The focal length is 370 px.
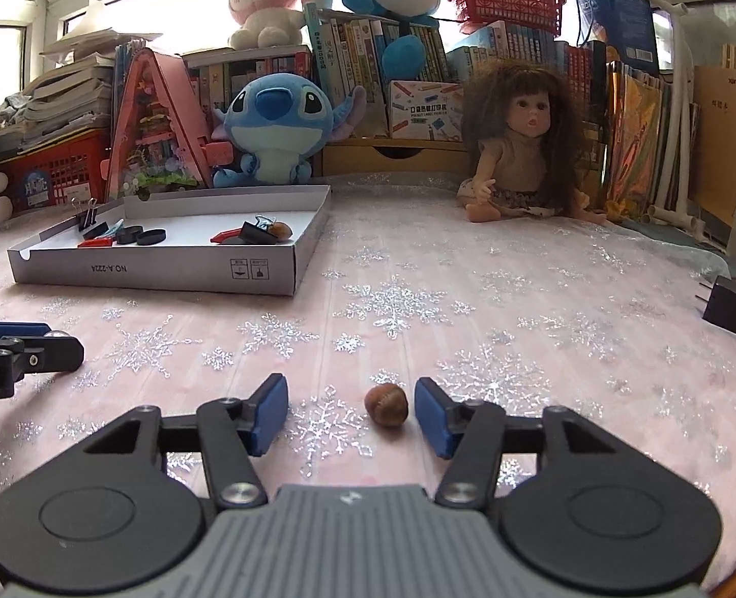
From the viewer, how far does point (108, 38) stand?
0.441 m

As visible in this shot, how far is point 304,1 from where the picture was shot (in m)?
0.520

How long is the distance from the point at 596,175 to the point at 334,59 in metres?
0.501

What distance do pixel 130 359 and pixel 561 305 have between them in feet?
0.938

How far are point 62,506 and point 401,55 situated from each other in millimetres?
640

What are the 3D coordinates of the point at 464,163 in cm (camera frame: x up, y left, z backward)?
(21.6, -15.7, -56.8)

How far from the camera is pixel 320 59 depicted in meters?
0.535

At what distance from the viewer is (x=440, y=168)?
0.571m

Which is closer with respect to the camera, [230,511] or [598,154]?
[230,511]

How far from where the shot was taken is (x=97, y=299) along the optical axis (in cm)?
23.5

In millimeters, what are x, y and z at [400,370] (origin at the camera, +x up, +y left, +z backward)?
(-36, -16, -191)

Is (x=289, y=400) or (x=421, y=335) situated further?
(x=421, y=335)

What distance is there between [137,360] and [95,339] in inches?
1.78

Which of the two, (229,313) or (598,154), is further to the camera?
(598,154)

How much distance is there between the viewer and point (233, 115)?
17.52 inches

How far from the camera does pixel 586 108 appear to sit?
0.545m

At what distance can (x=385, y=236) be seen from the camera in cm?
37.8

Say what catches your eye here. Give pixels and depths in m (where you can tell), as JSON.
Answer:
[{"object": "brown nut", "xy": [386, 405], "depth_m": 0.150}, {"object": "black plug adapter", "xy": [731, 312]}]
